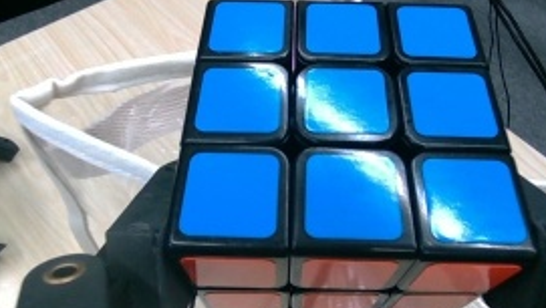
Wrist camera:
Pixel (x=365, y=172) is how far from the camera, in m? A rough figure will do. 0.07 m
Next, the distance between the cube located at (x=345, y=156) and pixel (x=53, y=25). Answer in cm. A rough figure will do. 50 cm
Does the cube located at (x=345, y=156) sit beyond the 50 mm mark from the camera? yes
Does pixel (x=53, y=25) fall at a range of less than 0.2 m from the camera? no
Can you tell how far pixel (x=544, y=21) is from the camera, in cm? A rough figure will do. 147 cm
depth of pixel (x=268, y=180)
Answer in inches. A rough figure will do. 3 in
